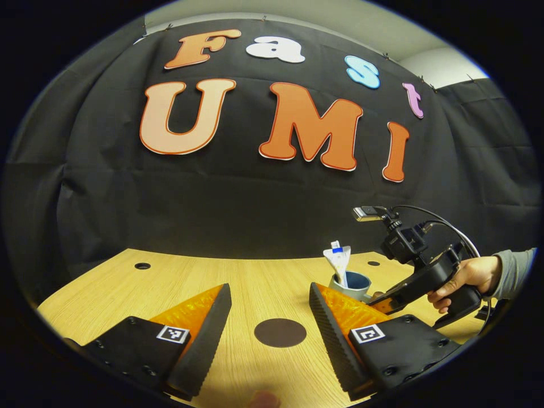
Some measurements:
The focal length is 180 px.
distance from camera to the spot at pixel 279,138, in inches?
21.9 in
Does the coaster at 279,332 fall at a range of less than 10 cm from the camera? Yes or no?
No
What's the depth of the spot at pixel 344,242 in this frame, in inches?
28.5 in
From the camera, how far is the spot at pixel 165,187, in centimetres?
51.4 cm
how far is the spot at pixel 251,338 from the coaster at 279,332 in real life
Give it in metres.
0.059 m
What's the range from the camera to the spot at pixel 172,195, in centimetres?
52.7 cm
